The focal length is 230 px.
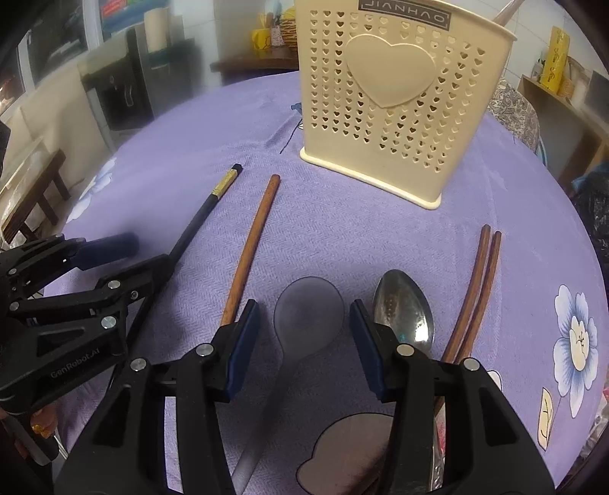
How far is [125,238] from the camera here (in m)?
0.132

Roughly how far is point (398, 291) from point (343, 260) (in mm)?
42

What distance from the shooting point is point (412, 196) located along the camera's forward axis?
17.2 centimetres

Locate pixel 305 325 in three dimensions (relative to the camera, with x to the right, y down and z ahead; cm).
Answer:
(0.1, 4.2, 11.9)

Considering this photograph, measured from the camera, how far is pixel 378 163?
6.61 inches

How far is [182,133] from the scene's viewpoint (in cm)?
24.1

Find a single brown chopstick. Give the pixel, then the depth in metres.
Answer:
(251, 244), 0.146 metres

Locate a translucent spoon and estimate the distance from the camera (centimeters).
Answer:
(308, 320), 12.0 centimeters

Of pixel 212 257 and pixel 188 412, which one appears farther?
pixel 212 257

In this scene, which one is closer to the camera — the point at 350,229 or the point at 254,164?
the point at 350,229

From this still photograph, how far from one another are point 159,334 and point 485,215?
0.275 m

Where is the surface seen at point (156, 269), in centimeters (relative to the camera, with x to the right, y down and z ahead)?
(-8.7, 1.4, 11.7)

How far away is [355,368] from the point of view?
0.107 meters

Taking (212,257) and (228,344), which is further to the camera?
(212,257)

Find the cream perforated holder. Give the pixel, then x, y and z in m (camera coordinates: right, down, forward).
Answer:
[392,103], at (0.057, -0.091, 0.122)

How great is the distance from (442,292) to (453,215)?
0.252ft

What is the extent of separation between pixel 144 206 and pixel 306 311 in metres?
0.167

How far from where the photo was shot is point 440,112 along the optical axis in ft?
0.360

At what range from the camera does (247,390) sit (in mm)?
100

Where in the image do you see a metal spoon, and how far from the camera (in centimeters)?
(404, 308), 11.0 centimeters

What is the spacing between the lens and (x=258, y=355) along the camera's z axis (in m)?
0.111
